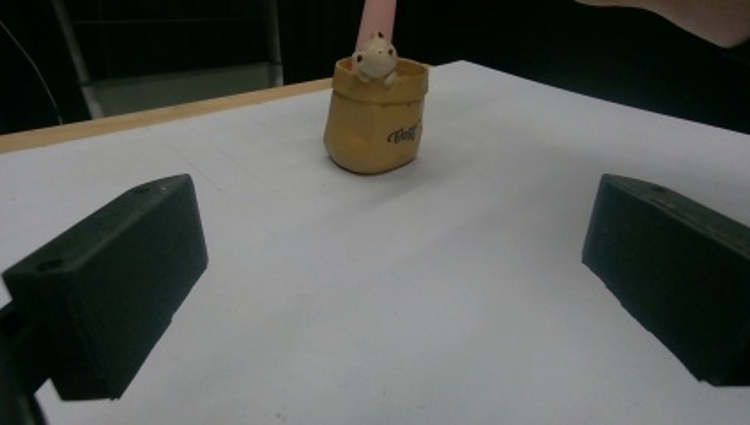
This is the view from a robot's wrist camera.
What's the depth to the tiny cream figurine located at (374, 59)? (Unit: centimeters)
The distance from the camera to the tiny cream figurine located at (374, 59) is 26.0 cm.
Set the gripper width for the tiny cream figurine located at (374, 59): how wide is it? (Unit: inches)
The span of the tiny cream figurine located at (374, 59) from edge to edge is 1.3 in.
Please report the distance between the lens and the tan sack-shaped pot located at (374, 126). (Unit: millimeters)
The tan sack-shaped pot located at (374, 126) lies at roughly 293 mm from the camera.
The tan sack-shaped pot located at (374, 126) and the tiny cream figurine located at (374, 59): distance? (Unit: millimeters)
The distance separating the tan sack-shaped pot located at (374, 126) and the tiny cream figurine located at (374, 59) is roughly 51 mm.
